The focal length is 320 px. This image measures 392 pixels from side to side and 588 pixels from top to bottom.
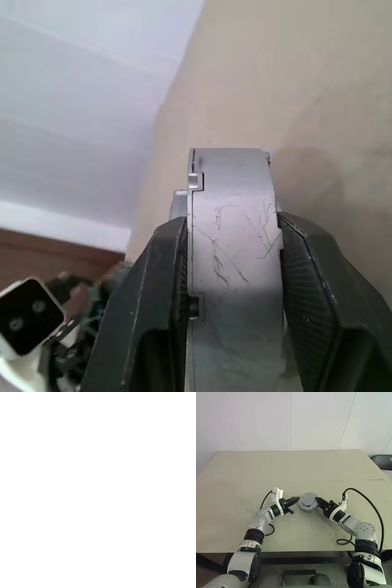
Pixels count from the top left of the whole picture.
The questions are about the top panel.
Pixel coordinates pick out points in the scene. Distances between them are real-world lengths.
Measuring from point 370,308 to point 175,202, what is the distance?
6.8 centimetres

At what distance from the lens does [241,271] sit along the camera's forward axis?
0.082 m

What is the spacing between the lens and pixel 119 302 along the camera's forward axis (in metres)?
0.065

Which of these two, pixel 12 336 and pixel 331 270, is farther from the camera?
pixel 12 336

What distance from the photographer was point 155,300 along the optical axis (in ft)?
0.209

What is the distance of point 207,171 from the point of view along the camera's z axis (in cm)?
9.7

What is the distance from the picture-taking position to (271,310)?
81 mm

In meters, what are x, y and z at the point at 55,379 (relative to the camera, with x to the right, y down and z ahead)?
(-0.097, 0.126, 0.220)

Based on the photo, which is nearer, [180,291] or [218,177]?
[180,291]

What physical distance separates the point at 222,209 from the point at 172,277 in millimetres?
27

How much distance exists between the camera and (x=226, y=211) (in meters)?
0.086

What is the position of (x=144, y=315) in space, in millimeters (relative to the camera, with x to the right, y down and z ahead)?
(-10, 23, 61)

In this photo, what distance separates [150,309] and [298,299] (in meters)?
0.033

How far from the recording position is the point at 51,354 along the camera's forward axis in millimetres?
219

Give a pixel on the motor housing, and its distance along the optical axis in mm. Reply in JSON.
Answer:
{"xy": [232, 238], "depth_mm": 85}

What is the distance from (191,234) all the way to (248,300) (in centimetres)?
2.2

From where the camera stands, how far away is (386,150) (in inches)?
3.67

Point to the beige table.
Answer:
(369, 105)

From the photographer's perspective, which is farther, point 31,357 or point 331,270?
point 31,357
